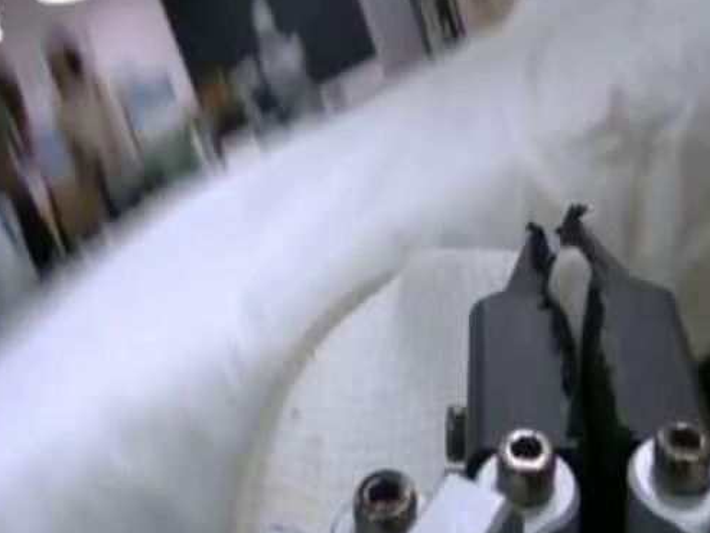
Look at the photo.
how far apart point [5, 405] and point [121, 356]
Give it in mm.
103 mm
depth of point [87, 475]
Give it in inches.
20.8 in
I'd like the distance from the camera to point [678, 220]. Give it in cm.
57.2 cm
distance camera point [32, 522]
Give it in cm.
52.6 cm
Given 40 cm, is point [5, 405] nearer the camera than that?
no
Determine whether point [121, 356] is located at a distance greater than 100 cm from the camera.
no
